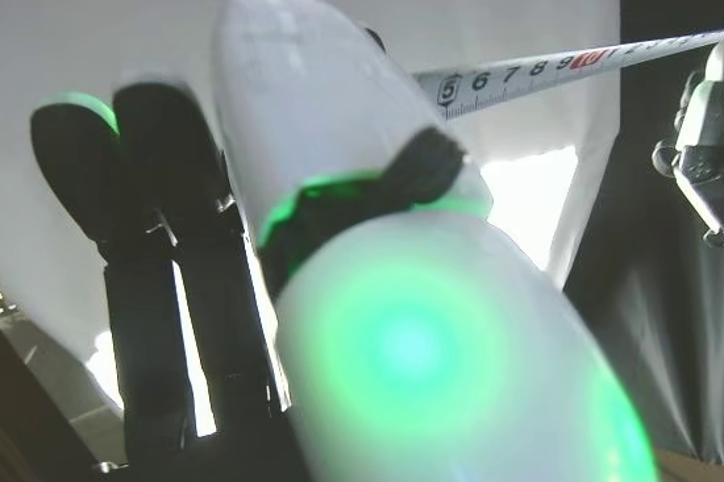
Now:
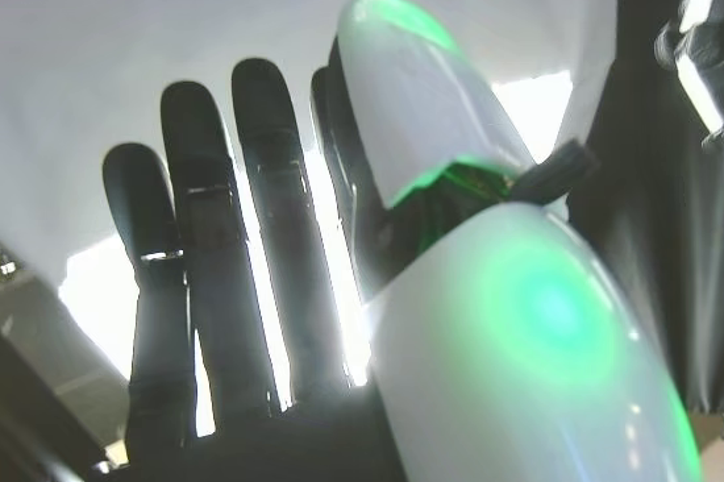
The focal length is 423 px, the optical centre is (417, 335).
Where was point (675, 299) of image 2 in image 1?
[687, 353]
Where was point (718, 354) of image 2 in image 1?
out of view
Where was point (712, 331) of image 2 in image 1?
out of view
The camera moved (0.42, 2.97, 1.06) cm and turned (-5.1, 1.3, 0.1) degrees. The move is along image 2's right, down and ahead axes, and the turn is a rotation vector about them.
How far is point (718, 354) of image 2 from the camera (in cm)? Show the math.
In image 1: out of view, so can't triangulate
Depth: about 72.4 cm
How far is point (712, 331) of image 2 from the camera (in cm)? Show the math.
In image 1: out of view, so can't triangulate
Depth: about 70.9 cm
